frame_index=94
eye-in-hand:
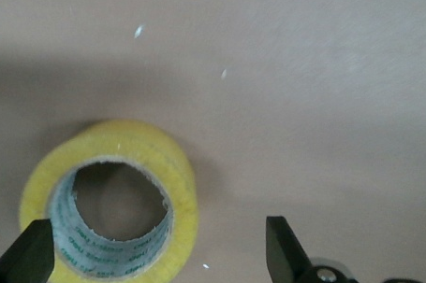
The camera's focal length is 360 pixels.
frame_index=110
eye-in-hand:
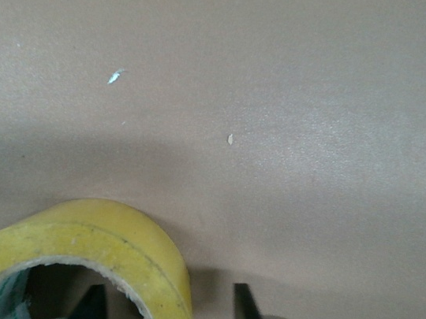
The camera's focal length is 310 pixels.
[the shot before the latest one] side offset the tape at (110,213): left 4.1 cm
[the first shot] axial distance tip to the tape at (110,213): 9.5 cm
